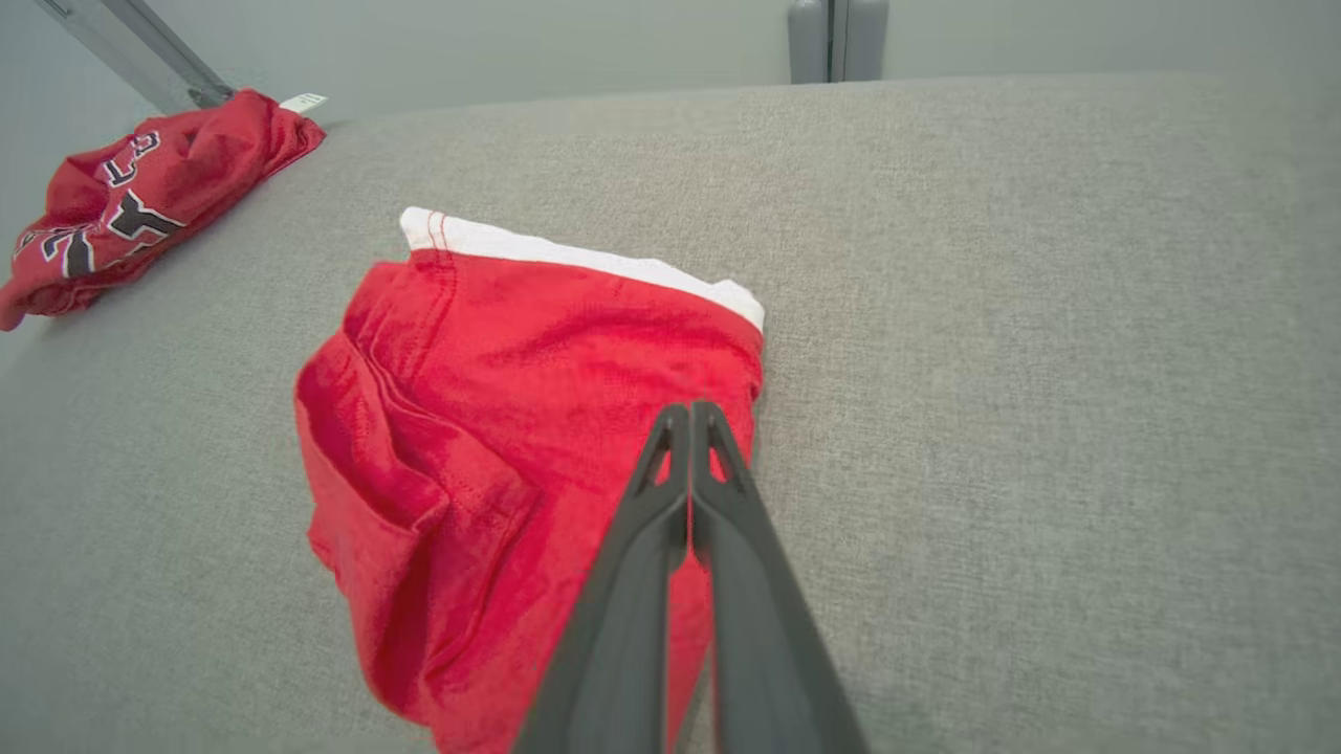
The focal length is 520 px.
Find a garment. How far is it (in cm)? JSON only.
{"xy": [490, 380], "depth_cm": 19.2}
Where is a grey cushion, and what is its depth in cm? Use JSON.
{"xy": [1031, 252], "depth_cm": 22.0}
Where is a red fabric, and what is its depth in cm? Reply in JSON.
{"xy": [174, 174], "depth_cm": 34.3}
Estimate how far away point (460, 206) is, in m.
0.319
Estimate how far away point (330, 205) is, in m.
0.357
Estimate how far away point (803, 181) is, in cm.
26.9
